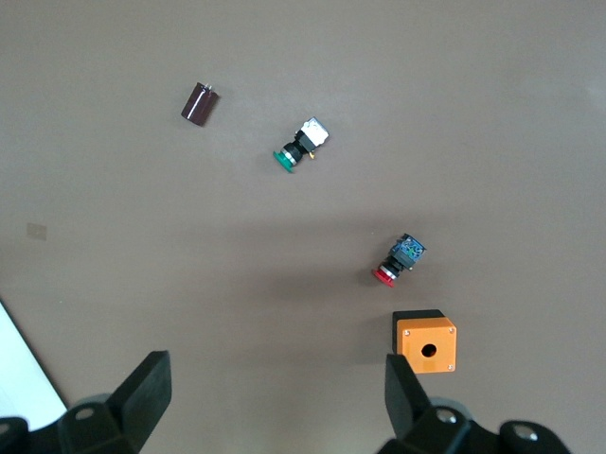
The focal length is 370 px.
<question>Tell me how far into the scene the point at (401, 213) sits, measured from the camera. Report lengths in inches.</question>
<answer>21.6 in</answer>
<question>If you measured straight from the point at (401, 213) to the point at (465, 32) with a ruler, what would you get? Report lengths in inches.</question>
<answer>10.4 in</answer>
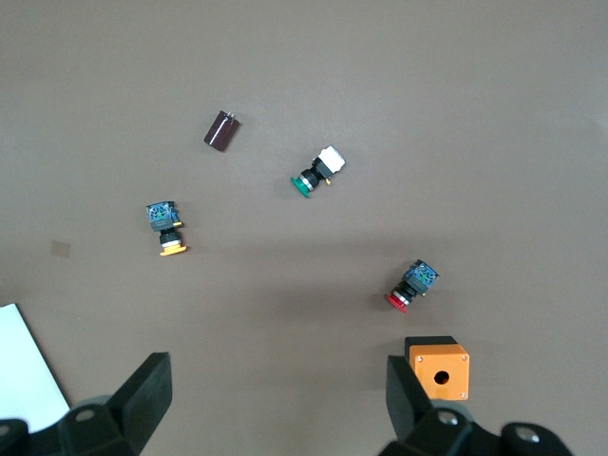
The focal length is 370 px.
<question>Tell me how far into the scene the point at (332, 377) sits, measured from the camera. Report lengths in inches.</question>
<answer>23.3 in</answer>
<question>If you measured straight from the point at (332, 377) to the point at (60, 332) with a ruler, what would you get? Report lengths in inches.</question>
<answer>17.6 in</answer>
